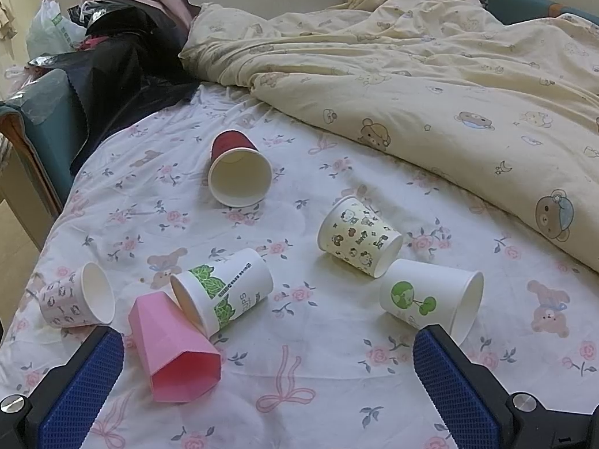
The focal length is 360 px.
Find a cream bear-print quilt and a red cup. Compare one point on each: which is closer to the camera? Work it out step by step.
Cream bear-print quilt: at (542, 116), depth ~ 41.4 cm
Red cup: at (239, 171), depth ~ 47.3 cm
Compare the depths: 41.4 < 47.3
Answer: cream bear-print quilt
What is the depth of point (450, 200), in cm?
40.6
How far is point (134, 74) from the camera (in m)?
0.928
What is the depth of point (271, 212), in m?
0.473
